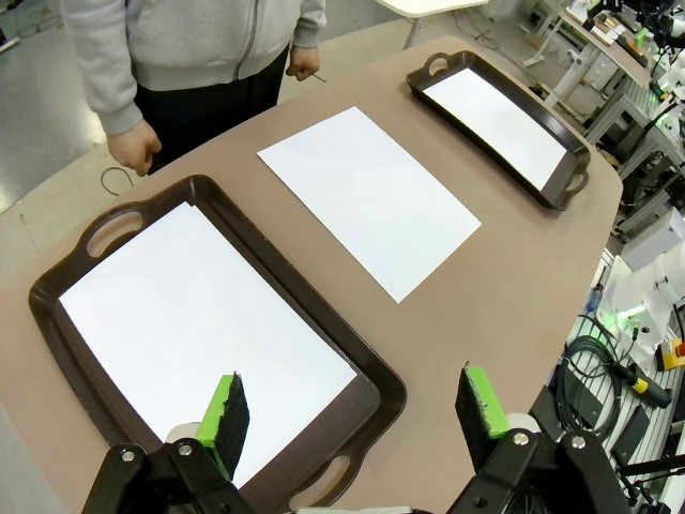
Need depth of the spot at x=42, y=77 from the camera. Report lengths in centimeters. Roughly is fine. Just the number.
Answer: 163
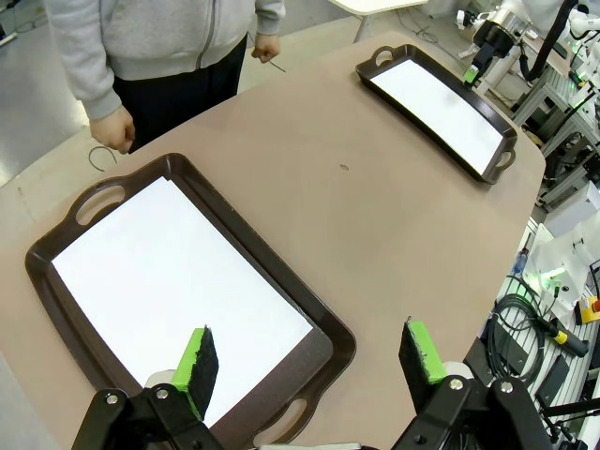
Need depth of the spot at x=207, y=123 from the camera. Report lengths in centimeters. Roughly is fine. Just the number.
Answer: 55
